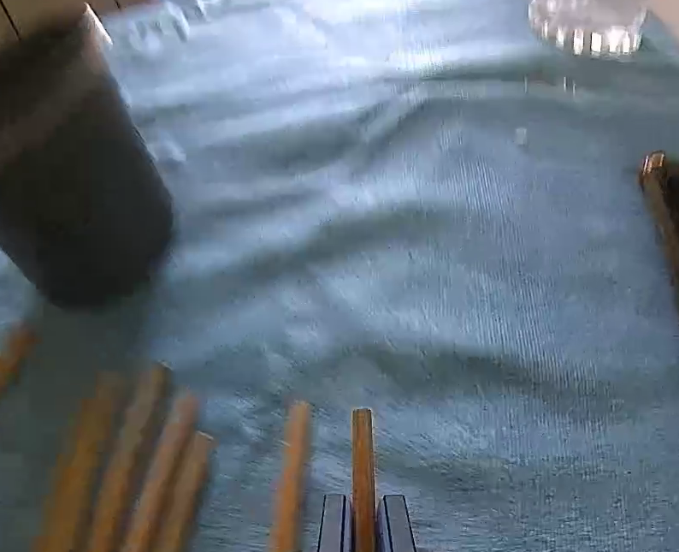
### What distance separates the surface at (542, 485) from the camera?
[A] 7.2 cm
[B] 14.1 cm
[B] 14.1 cm

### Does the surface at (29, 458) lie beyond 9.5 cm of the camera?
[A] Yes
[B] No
[A] Yes

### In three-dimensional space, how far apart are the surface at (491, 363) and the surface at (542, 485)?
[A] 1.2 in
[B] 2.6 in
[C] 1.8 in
[C] 1.8 in

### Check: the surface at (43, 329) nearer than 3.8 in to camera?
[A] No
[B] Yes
[A] No

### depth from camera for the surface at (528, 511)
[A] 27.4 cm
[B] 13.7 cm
[B] 13.7 cm

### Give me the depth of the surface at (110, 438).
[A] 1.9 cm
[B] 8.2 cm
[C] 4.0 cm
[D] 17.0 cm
[D] 17.0 cm

